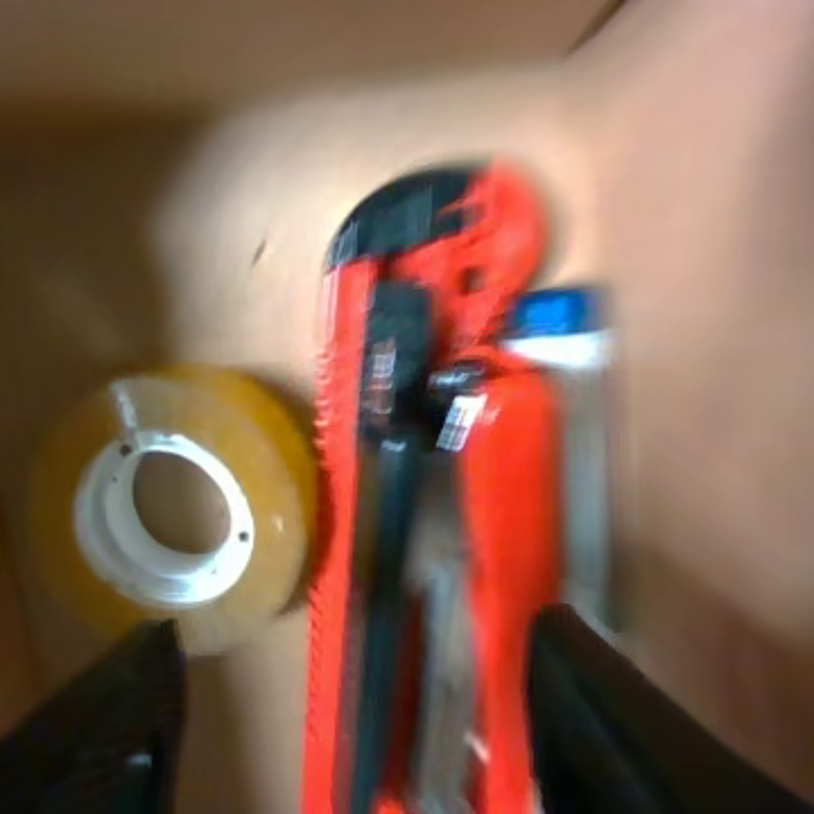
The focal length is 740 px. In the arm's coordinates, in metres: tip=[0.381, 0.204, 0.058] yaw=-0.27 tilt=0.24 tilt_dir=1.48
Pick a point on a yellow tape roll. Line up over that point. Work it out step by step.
Yellow tape roll: at (191, 410)
Spot straight below the gripper: (364, 540)
Offset right in the picture: about -0.036 m
Offset up in the picture: about 0.023 m
Picture right, in the arm's axes = (cos(yaw), sin(yaw)) = (cos(-0.27), sin(-0.27)) = (0.964, -0.267)
Picture up, in the arm's axes = (-sin(yaw), cos(yaw)) = (0.267, 0.964)
Move = offset right * picture right + offset up * picture up = -0.036 * (0.964, -0.267) + 0.023 * (0.267, 0.964) = (-0.029, 0.032) m
Goal = tip + move = (0.381, 0.204) + (-0.029, 0.032) = (0.352, 0.236) m
Length of the move = sqrt((-0.029)^2 + 0.032^2) = 0.043 m
Lined up before the move (within 0.02 m)? 0.043 >= 0.02, so no
